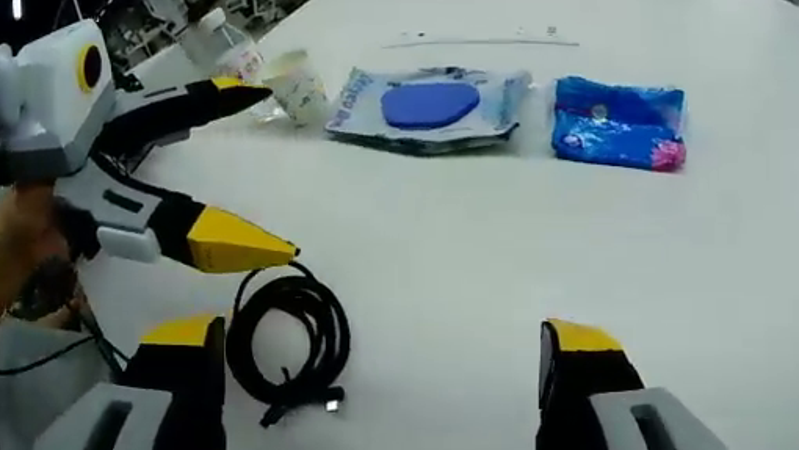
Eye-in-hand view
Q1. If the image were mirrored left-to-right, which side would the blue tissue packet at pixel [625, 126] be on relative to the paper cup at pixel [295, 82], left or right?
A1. left

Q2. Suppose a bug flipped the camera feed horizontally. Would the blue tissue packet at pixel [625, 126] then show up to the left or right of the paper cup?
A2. left

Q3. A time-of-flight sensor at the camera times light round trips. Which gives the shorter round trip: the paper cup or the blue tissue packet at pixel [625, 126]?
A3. the blue tissue packet

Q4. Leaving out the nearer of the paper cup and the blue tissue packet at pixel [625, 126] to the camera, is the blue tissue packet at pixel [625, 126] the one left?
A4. no

